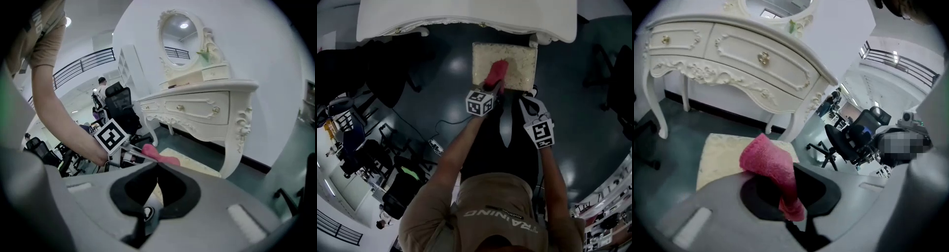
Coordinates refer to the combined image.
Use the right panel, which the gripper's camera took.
How much farther point (740,146) is than the seat @ (723,154) from the camera: 47 mm.
Straight-line distance, point (791,197) to the seat @ (723,154): 225 mm.
The Euclidean distance from point (785,73) to point (749,142) measures 261 mm.
Out of point (749,142) and point (812,119), the one further from the camera is point (812,119).
The distance of point (829,146) from point (792,80) is about 1735 mm.
Between point (829,146) and point (791,197), the one that comes first in depth is point (791,197).
From the look of it, point (785,73) is 218 mm from the camera.
In this image, the depth of point (792,80) is roughly 238 mm.
